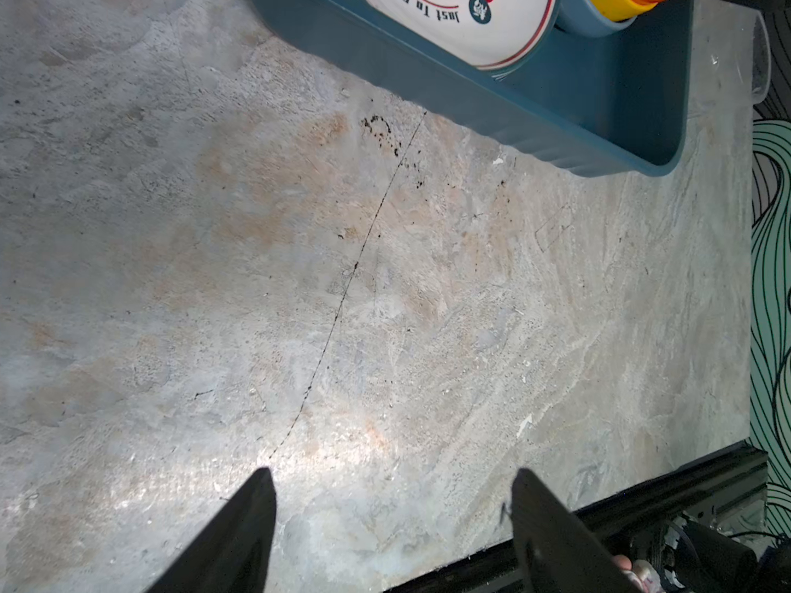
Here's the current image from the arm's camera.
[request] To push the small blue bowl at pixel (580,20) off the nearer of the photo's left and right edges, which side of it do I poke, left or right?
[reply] left
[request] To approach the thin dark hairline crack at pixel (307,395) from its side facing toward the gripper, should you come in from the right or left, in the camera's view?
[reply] right
